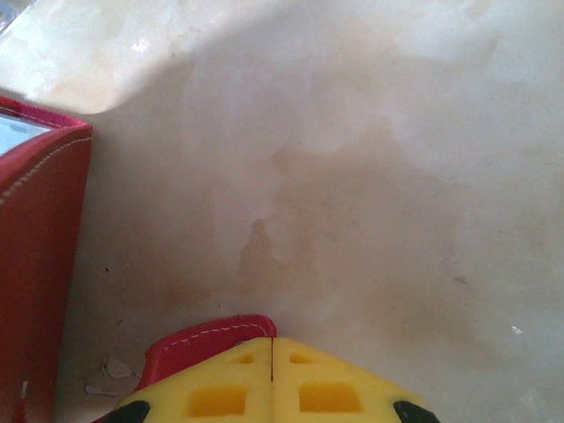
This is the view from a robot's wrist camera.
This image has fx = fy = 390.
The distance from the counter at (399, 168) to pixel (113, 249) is 3.0 inches.
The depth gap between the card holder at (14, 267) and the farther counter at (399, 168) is 0.8 inches.
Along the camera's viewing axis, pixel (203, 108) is 3.7 inches out.
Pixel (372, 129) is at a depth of 3.5 inches.
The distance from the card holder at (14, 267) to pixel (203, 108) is 2.1 inches.
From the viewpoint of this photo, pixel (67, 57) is 3.9 inches away.
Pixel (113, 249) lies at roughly 4.1 inches from the camera.
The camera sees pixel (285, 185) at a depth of 3.7 inches.
